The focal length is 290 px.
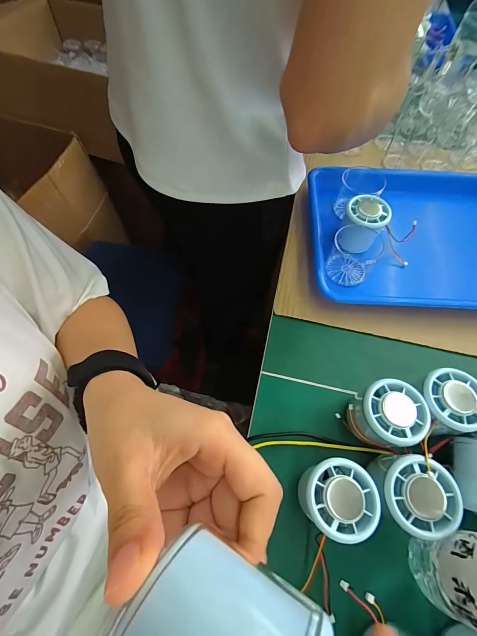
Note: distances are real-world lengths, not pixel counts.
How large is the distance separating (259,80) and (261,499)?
0.300 m

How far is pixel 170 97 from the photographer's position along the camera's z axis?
0.247 metres

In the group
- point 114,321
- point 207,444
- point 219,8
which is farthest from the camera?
point 114,321

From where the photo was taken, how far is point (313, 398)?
324 millimetres

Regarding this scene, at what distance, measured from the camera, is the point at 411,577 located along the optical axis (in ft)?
0.823

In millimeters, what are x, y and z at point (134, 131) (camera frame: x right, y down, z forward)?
(-102, -184, 289)

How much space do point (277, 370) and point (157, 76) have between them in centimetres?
29.4

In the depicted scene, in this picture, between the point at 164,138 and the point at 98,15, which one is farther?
the point at 98,15

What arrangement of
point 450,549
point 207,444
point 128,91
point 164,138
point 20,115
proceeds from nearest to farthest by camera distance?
point 207,444 < point 450,549 < point 128,91 < point 164,138 < point 20,115

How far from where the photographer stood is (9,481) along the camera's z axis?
21.7 centimetres

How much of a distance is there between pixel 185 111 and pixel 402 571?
0.442 metres

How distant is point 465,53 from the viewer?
0.600 m

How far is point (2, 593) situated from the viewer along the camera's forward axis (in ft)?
0.766

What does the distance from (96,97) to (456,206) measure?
784 millimetres

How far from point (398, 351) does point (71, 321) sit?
36.8 centimetres

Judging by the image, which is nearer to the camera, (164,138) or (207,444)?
(207,444)

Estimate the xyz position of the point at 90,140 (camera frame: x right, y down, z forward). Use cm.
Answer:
(-38.3, -45.8, 75.7)

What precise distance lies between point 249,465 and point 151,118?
0.296 meters

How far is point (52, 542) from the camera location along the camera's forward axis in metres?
0.270

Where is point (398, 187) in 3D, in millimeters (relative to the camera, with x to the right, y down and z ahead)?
(267, -217, 488)

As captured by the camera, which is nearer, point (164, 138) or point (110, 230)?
point (164, 138)

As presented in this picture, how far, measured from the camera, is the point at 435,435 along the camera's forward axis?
0.932ft

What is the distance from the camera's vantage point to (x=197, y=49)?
206mm
